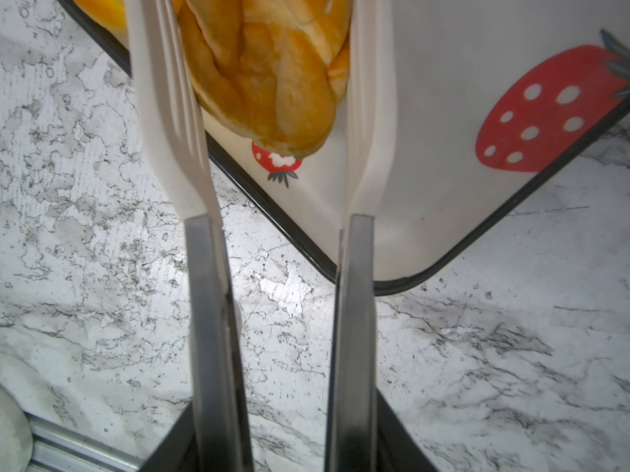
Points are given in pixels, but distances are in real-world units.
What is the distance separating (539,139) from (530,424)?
6.92 inches

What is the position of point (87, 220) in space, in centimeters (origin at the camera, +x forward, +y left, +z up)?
(16.4, 15.3, 1.0)

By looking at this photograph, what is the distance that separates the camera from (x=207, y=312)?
6.4 centimetres

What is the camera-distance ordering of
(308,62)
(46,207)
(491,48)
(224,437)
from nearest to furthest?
(224,437) < (308,62) < (491,48) < (46,207)

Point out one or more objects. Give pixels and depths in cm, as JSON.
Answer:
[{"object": "golden croissant-like roll", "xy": [271, 82], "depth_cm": 10.2}]

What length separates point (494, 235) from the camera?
16.3 centimetres

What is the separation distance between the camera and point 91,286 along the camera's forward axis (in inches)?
6.93

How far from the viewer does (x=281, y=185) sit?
149 millimetres

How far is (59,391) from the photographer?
20.1 centimetres

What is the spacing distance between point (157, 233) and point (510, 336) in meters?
0.234

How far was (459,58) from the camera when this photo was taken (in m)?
0.136

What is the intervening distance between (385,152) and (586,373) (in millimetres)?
212

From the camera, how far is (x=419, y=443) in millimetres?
203

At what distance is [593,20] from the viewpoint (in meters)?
0.133

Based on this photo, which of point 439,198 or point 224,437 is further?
point 439,198

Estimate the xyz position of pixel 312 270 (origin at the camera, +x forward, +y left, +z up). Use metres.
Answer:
(0.170, 0.003, -0.020)

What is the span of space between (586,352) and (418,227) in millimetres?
131
